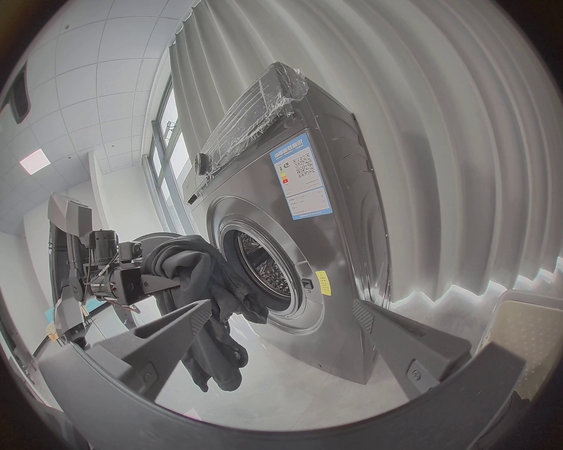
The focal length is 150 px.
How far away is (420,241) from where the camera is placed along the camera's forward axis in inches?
19.18

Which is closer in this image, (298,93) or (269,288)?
(298,93)

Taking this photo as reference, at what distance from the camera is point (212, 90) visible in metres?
0.769

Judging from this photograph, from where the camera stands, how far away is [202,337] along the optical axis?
16.5 centimetres

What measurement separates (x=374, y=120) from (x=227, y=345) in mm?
713

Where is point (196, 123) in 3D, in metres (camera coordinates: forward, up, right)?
(0.943, 0.785, -0.650)

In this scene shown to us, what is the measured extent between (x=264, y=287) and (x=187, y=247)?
41.0 centimetres

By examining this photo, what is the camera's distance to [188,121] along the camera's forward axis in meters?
1.000

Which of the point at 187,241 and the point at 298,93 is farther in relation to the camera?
the point at 187,241

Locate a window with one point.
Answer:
(175, 158)

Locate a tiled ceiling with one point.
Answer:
[88, 76]

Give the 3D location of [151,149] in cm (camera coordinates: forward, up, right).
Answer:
(256.8, 172.3, -296.0)

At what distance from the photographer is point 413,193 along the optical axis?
45.4 centimetres

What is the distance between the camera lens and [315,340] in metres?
0.345

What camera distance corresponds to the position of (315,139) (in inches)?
6.85

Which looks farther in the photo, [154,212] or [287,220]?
[154,212]

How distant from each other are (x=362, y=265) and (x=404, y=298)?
60.8 centimetres

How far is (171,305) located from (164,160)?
9.951 ft

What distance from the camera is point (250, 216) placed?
0.322 meters
